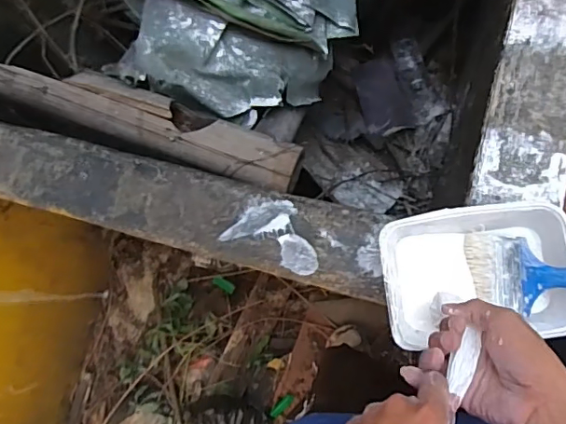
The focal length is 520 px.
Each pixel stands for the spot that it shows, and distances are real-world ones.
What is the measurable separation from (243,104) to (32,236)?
57.7 centimetres

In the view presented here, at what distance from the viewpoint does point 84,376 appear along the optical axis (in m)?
1.395

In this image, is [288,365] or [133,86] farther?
[288,365]

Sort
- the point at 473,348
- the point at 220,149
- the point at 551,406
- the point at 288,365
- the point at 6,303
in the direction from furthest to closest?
the point at 288,365 → the point at 6,303 → the point at 220,149 → the point at 473,348 → the point at 551,406

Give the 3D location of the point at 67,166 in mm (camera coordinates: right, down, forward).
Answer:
(-250, -55, 641)

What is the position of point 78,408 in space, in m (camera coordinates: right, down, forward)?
(-0.509, 0.495, 1.391)

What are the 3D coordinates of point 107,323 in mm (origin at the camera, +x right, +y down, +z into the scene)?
(-444, 286, 1401)

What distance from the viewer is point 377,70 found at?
4.044ft

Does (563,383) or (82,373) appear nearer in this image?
(563,383)

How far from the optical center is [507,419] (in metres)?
0.356

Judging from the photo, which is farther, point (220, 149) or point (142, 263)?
point (142, 263)

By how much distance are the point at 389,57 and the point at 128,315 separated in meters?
0.934

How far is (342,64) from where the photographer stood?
3.919 ft

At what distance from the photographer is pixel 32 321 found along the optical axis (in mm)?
1142

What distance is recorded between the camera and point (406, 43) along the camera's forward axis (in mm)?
1257

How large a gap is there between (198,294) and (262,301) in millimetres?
179

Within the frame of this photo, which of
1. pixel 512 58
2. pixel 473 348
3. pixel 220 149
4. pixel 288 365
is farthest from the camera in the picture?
pixel 288 365

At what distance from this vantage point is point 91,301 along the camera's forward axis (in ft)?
4.449

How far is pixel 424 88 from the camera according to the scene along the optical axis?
1.276m

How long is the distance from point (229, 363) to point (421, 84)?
0.835 metres

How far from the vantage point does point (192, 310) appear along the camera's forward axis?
1.365m

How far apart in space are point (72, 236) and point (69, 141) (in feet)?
1.979

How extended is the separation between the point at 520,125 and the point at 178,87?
44.9cm
